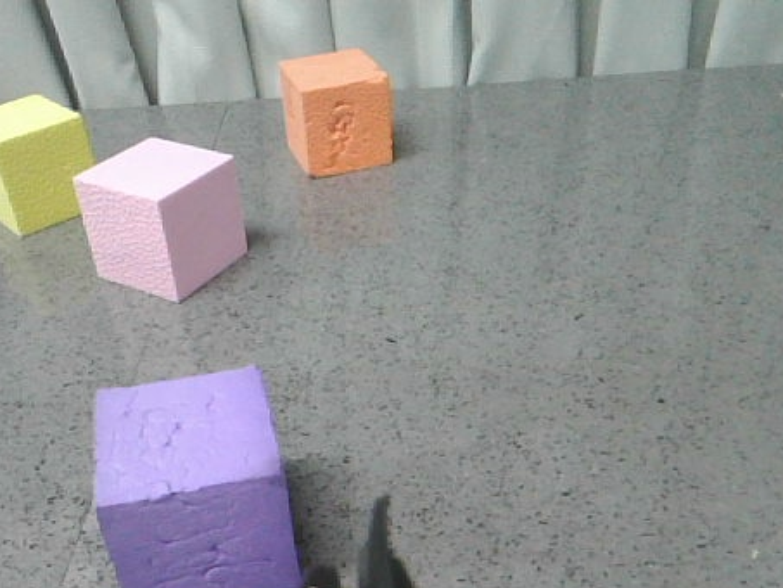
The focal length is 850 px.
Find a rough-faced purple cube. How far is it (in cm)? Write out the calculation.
Position in the image: (192, 492)
Endpoints: (97, 514), (286, 480)
Apparent span = sqrt((286 - 97)**2 + (514 - 480)**2) = 192 px
Physical span ~ 5.8 cm
Distance from the camera = focal length * physical span / apparent span = 850 * 5.8 / 192 = 25.7 cm
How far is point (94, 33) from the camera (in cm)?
67.7
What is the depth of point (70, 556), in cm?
32.0
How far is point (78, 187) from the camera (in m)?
0.45
